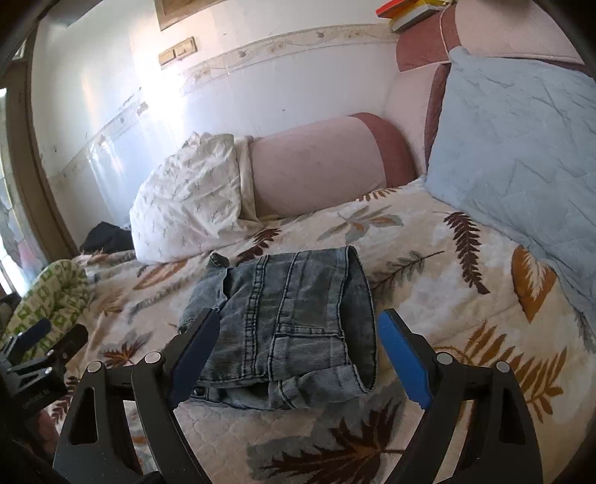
Tell me the distance from the viewpoint to the pants at pixel (290, 327). Answer in a sentence.
Answer:
The distance between the lens and the pants at pixel (290, 327) is 21.3 centimetres.
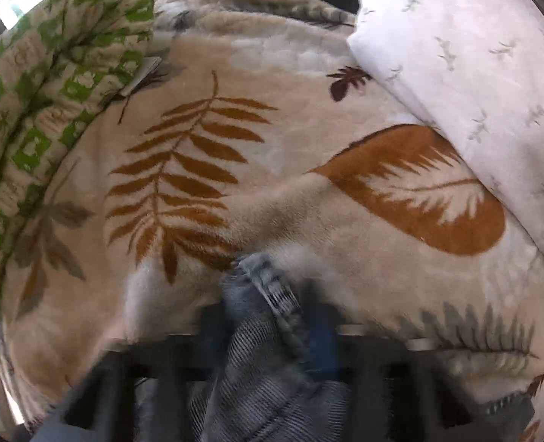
Tell me the distance from the viewpoint to the pants at pixel (260, 382). Answer in a sentence.
Answer:
The distance between the lens and the pants at pixel (260, 382) is 9.2 centimetres.
